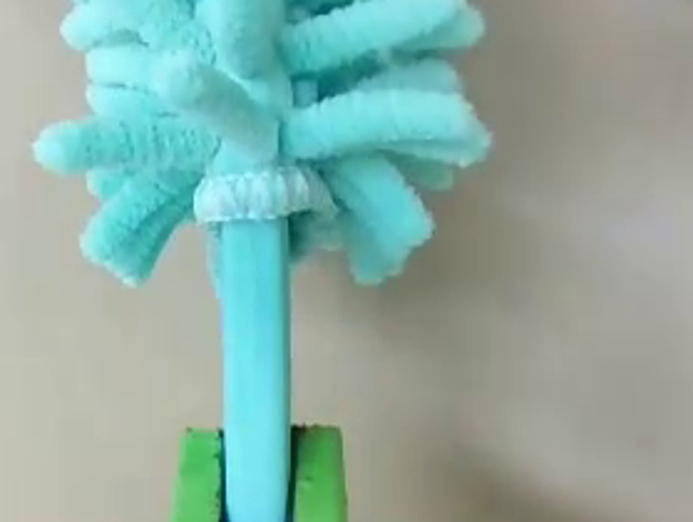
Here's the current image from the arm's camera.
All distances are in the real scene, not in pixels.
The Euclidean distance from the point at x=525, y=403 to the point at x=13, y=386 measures 174 millimeters.
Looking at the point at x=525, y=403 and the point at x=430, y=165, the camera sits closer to the point at x=430, y=165.
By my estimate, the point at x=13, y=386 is 296 millimeters from the camera.
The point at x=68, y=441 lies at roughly 286 millimeters from the camera.
